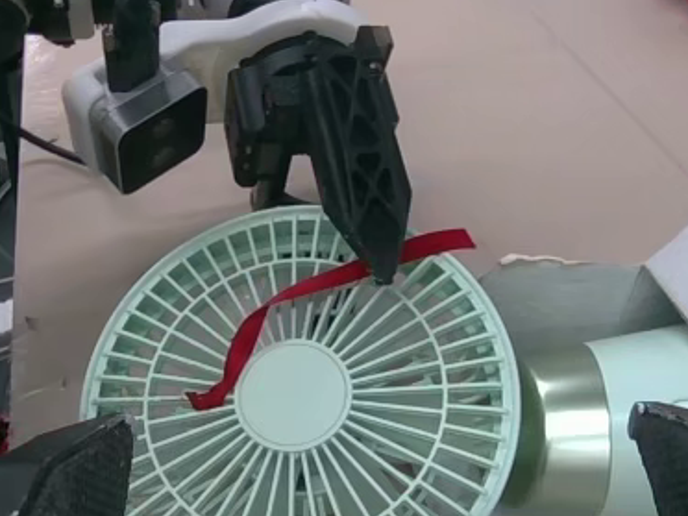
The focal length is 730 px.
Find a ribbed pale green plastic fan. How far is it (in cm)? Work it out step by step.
Pixel: (306, 503)
Edge pixels: (96, 348), (498, 497)
Size in the image = √((498 - 96)² + (497 - 348)²) = 429 px
Physical size ≈ 13.9 cm
Distance from the camera = focal length × physical size / size in the image = 730 × 13.9 / 429 = 23.7 cm
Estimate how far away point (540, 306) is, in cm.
29.4
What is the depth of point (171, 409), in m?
0.24
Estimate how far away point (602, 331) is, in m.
0.30
